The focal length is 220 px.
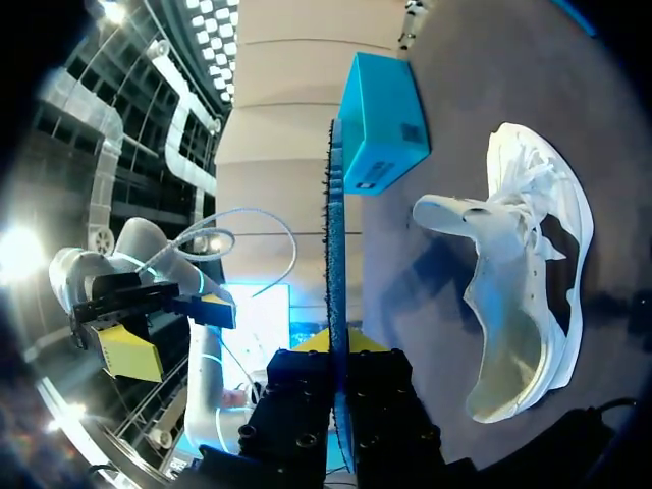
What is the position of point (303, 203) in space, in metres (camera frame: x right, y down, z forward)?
(-0.327, -0.420, 1.847)

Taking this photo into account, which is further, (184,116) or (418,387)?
(184,116)

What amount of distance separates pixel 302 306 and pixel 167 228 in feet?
15.111

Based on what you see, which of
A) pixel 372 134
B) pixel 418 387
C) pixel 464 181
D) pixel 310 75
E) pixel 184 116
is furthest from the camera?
pixel 184 116

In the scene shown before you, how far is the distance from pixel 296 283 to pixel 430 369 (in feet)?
5.690

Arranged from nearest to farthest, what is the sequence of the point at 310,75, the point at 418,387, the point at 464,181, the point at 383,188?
the point at 464,181, the point at 418,387, the point at 383,188, the point at 310,75

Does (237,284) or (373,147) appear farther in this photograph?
(237,284)

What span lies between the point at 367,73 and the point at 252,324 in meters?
1.936

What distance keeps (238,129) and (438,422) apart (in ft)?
7.912

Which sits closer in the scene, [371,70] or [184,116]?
[371,70]

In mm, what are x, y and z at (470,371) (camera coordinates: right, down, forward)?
(210, 195, 260)

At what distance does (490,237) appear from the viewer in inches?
3.69

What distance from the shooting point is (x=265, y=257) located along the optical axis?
1.932 metres

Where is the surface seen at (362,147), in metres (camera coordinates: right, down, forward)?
(0.042, -0.199, 0.378)

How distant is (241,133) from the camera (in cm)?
169.8

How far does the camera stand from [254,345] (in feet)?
5.446

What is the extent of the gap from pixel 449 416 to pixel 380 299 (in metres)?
0.470

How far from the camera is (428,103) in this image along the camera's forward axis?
13.70 inches

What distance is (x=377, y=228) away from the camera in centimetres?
73.9

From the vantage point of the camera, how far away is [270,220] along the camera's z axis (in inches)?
72.97

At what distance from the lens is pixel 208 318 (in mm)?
157

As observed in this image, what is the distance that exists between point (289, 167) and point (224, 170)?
0.622 meters

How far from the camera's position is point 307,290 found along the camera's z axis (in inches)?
80.00
